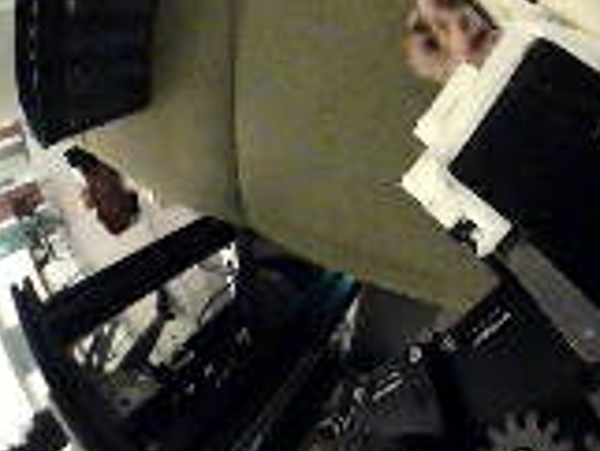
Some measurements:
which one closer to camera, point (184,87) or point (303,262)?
Point (184,87)
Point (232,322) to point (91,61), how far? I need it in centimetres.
55.4 centimetres
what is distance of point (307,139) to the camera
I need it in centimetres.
22.2 centimetres
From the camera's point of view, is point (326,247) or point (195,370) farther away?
Point (195,370)
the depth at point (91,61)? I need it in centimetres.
22.7 centimetres
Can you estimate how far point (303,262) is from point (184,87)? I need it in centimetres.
32.3 centimetres
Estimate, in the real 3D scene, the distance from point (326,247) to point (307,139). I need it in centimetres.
10.8 centimetres
